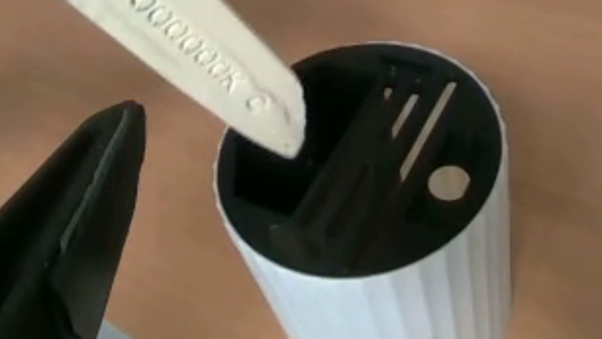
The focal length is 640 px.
distance from camera to the holder at (375, 300)?
(1) 15cm (2) 29cm (3) 8cm
(2)
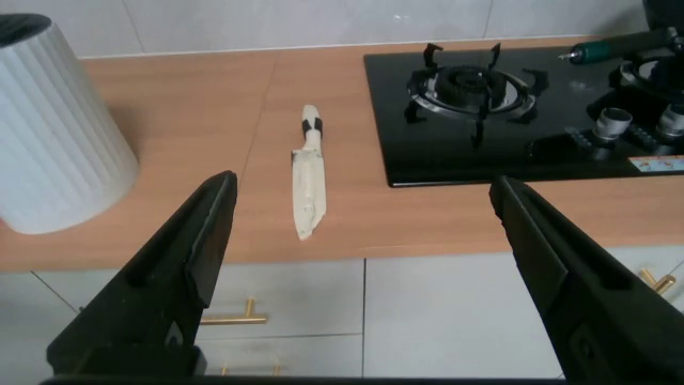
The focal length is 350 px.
distance from camera to the black-banded handle at (311, 125)?
(1) 34cm (2) 75cm (3) 51cm (4) 23cm
(3)
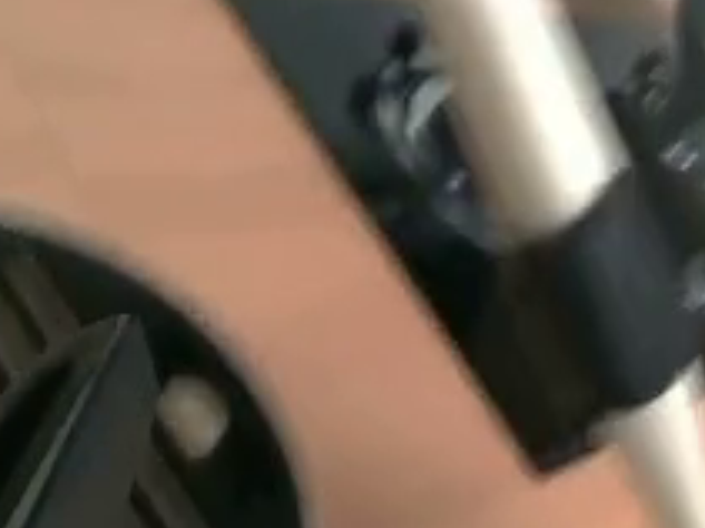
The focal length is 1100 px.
distance from camera to pixel (459, 225)?
(1) 81cm (2) 146cm
(1)
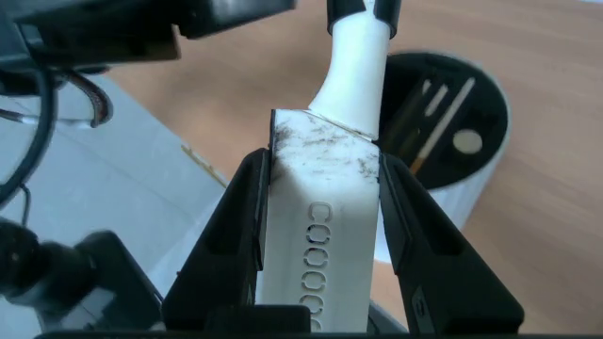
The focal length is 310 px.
distance from camera to the knife at (325, 226)?
(1) 8cm (2) 12cm
(2)
